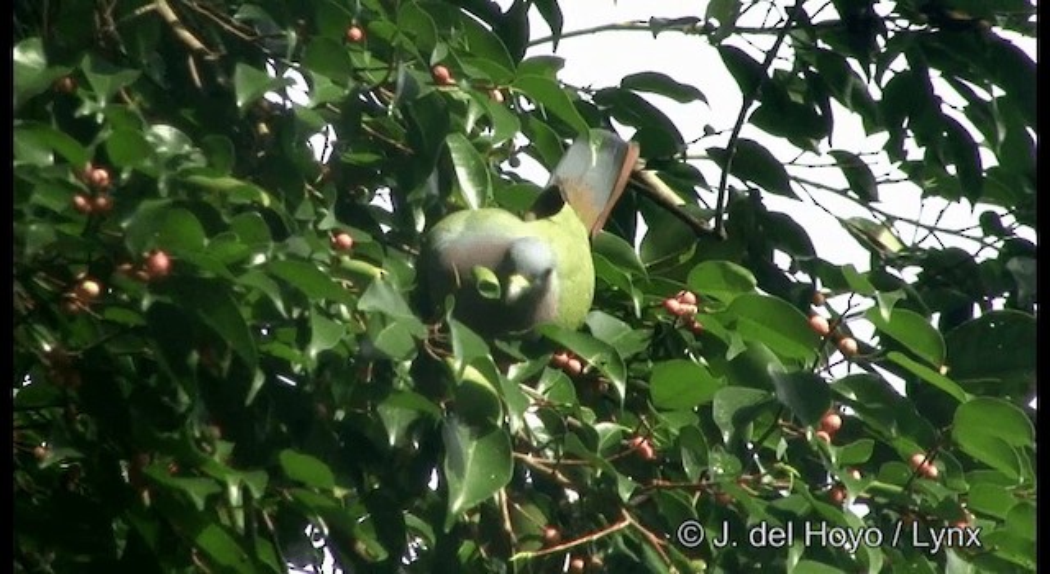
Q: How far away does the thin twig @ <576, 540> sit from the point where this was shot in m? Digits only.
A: 1.99
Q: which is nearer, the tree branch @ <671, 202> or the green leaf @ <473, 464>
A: green leaf
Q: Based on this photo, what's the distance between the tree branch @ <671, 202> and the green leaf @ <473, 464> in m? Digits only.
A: 0.51
